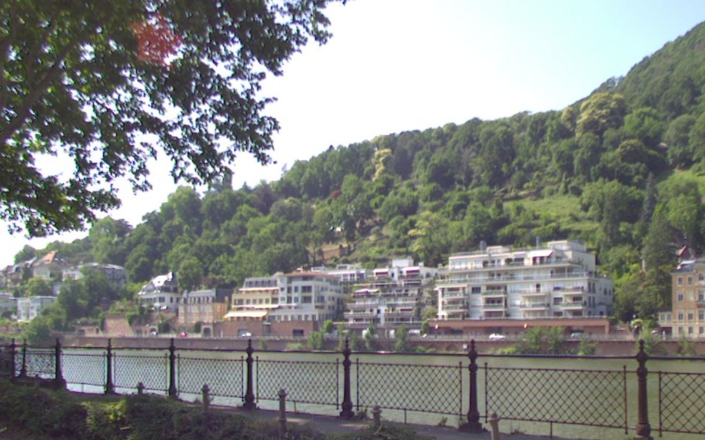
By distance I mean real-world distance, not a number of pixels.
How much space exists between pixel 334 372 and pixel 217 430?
451cm

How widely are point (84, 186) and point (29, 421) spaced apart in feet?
62.4

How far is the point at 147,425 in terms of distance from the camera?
9.14 metres

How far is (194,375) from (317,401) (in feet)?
11.4

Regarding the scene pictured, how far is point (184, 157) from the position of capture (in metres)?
23.2

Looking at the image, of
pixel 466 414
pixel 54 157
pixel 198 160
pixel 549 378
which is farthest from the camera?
pixel 54 157

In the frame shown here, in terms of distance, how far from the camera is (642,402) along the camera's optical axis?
9.17 meters

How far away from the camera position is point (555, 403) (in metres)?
10.2

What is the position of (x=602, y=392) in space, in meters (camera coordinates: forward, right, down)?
(9.59, 3.19, 2.13)

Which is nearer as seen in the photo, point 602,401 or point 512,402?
point 602,401

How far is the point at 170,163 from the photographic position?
23.9m

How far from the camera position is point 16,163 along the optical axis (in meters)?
31.1

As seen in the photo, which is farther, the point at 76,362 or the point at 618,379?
the point at 76,362

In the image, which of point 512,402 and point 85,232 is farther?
point 85,232

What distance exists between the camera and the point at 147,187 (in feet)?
79.9

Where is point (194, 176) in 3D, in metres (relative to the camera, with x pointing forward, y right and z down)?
(24.01, -4.85, -1.25)

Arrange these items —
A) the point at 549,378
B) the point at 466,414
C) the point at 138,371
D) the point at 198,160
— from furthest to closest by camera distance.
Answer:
the point at 198,160 > the point at 138,371 > the point at 466,414 > the point at 549,378

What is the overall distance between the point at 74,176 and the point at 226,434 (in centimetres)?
2223

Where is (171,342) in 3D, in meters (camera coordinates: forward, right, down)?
(15.96, -3.82, 2.52)

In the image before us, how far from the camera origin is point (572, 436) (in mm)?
10289

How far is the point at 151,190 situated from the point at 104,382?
27.4 feet

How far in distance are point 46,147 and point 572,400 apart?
78.6 feet

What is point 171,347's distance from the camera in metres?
15.9
